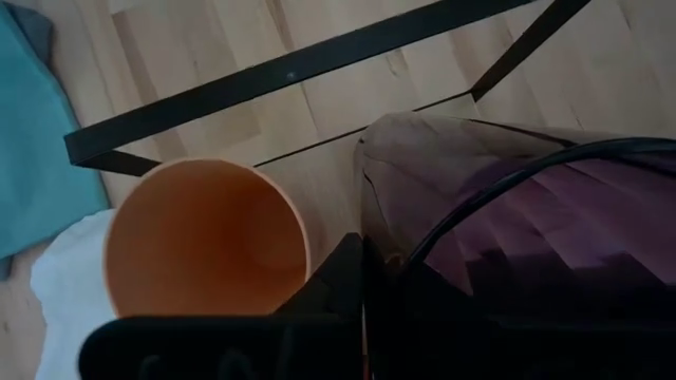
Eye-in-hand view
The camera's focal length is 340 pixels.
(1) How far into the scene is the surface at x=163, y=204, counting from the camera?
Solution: 5.6 in
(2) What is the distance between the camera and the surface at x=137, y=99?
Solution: 12.0 in
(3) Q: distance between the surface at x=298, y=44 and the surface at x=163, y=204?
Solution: 8.3 in
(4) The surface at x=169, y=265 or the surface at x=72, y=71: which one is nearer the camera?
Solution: The surface at x=169, y=265
